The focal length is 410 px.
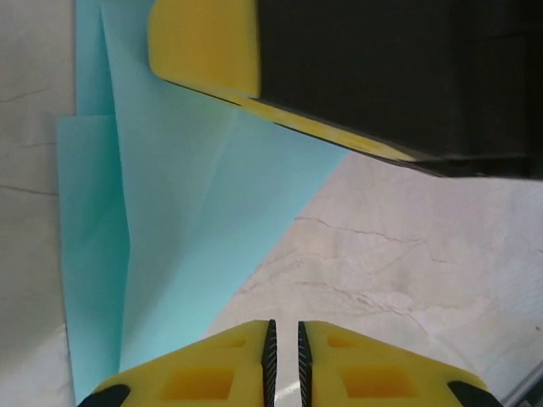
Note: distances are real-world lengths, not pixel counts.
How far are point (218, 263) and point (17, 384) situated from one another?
0.06 meters

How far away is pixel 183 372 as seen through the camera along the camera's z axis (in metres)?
0.07

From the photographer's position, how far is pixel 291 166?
135 millimetres

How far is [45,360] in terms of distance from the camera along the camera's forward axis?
101mm

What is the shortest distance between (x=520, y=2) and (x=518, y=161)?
1.19 inches

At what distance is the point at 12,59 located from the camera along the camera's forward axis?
83 mm

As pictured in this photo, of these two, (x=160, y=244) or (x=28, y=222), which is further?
(x=160, y=244)

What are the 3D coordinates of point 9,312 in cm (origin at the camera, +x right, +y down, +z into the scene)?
(-6.0, 2.5, 9.4)

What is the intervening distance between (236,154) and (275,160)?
0.01 m

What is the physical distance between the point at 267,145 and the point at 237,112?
0.01 meters

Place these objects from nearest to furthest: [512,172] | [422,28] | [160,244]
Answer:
[422,28] < [512,172] < [160,244]

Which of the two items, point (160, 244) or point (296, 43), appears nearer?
point (296, 43)

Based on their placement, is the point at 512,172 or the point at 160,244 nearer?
the point at 512,172

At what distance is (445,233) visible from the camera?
0.21 m

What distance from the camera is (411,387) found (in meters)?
0.06

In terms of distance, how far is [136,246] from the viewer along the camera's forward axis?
0.357 feet

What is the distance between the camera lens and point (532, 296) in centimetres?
31.2

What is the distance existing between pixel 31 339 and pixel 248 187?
0.225 ft

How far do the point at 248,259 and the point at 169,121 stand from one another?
0.169 feet

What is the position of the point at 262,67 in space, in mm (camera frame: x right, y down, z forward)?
(-1, -22, 65)

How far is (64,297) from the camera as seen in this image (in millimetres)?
101

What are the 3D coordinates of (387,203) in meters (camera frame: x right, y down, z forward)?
(0.050, 0.000, 0.172)

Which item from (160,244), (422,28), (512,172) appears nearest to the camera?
(422,28)
